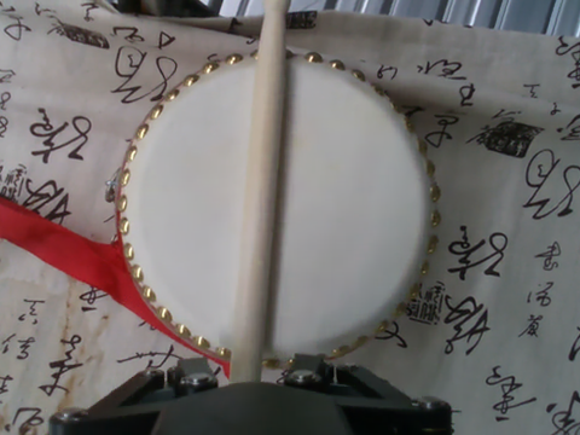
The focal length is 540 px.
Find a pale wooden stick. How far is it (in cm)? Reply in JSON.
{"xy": [264, 151], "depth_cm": 26.1}
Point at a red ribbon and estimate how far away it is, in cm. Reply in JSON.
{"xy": [90, 260], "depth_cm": 36.6}
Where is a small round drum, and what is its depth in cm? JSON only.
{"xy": [358, 219], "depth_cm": 27.0}
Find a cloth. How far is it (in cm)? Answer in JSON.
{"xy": [19, 83], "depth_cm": 37.4}
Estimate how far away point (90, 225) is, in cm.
37.5
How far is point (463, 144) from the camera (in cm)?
39.1
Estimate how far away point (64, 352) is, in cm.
37.3
